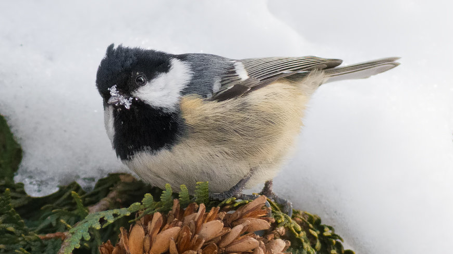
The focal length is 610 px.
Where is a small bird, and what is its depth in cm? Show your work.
Pixel: (210, 114)
Opposite edges: (105, 121), (398, 64)
Size in pixels = √((398 - 105)² + (121 - 64)²) = 298 px
Actual size ≈ 9.7 cm
Distance = focal length × actual size / size in pixels = 610 × 9.7 / 298 = 19.9 cm
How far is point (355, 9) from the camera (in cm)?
24.8
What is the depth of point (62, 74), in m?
0.23
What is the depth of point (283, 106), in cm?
20.9
